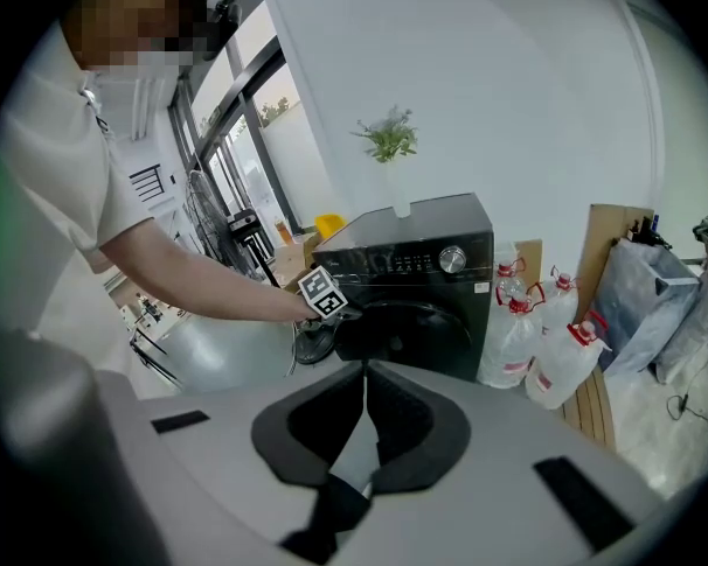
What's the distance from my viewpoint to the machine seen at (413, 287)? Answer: 49.9 cm
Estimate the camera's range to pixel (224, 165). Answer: 199.2 cm
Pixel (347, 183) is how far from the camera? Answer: 114.1 cm
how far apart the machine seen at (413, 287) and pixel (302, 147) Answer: 169.7 cm
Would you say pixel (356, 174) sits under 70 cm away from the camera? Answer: no
